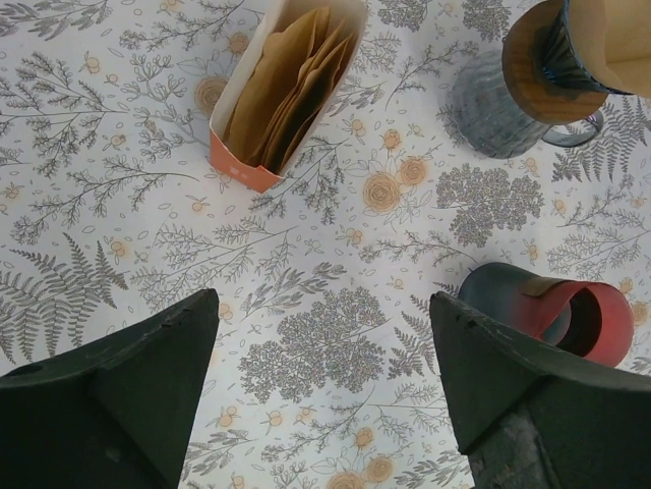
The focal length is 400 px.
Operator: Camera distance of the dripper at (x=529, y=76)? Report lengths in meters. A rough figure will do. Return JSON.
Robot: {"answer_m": 0.31}
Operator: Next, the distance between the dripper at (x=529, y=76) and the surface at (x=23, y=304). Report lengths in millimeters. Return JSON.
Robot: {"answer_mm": 461}
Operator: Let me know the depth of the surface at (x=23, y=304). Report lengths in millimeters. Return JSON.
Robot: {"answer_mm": 336}
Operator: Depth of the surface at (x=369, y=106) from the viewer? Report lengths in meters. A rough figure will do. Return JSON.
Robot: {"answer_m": 0.40}
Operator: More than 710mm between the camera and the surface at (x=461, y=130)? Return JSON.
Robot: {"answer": false}
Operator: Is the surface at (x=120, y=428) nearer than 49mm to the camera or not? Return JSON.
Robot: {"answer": false}
